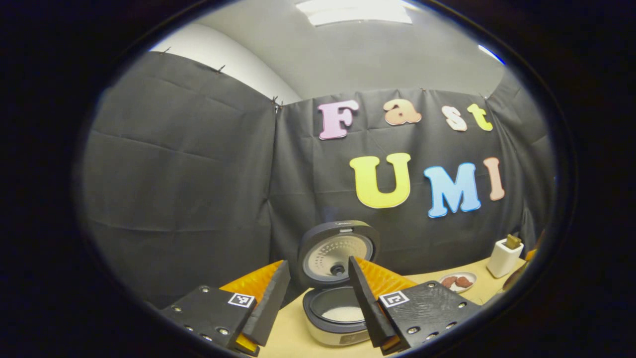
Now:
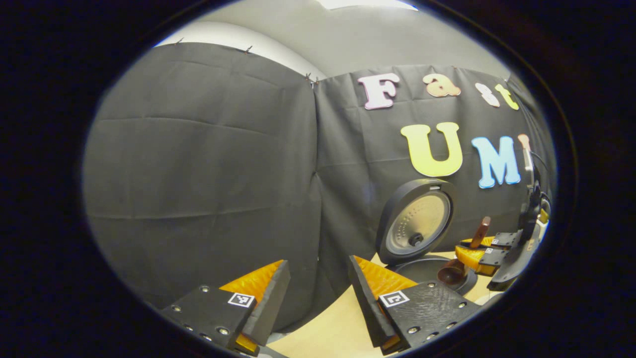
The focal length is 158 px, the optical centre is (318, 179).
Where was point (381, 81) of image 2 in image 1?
[340, 109]
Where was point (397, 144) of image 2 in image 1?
[344, 176]
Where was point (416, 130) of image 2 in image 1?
[364, 162]
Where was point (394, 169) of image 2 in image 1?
[339, 201]
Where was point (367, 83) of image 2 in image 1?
[326, 111]
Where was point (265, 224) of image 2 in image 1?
[215, 245]
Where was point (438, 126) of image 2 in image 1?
[388, 157]
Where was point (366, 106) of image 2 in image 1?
[321, 136]
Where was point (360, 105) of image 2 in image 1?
[315, 134]
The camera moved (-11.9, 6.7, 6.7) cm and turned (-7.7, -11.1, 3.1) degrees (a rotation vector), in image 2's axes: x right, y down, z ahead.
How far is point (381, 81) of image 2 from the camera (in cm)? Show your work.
Same point in image 1: (340, 109)
Lens distortion: too large to triangulate
Estimated depth: about 83.1 cm
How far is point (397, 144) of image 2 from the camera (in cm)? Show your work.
Same point in image 1: (344, 176)
Lens distortion: too large to triangulate
Estimated depth: about 79.7 cm
